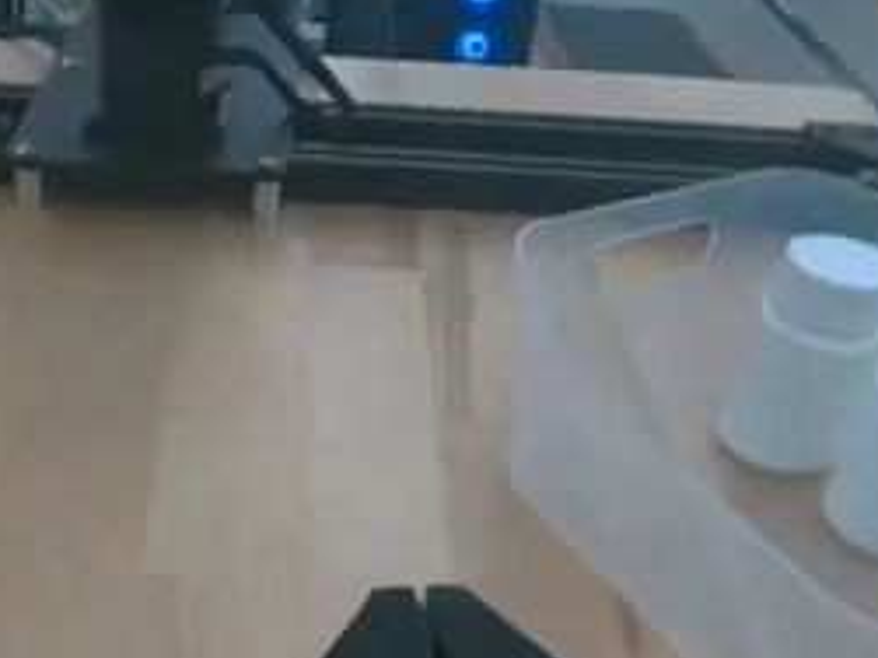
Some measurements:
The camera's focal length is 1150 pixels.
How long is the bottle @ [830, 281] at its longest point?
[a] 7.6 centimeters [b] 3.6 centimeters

a

